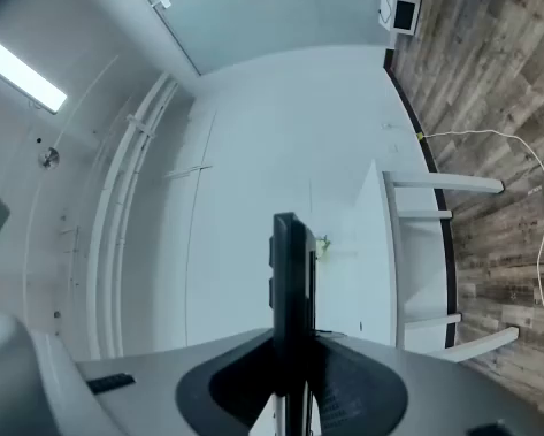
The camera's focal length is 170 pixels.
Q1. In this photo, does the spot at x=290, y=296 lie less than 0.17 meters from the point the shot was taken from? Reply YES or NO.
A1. YES

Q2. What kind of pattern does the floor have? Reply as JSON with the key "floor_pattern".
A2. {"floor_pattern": "wood-grain planks"}

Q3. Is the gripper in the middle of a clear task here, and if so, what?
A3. No clear task is visible

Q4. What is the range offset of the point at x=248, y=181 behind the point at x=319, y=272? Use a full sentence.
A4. From the camera, the point at x=248, y=181 is more distant than the point at x=319, y=272 by 0.40 meters.

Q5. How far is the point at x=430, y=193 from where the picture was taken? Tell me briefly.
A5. The point at x=430, y=193 is at a depth of 0.99 meters.

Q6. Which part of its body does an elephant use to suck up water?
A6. its trunk

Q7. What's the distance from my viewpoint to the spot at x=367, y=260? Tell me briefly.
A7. The spot at x=367, y=260 is at a depth of 0.78 meters.

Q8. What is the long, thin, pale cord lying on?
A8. the floor

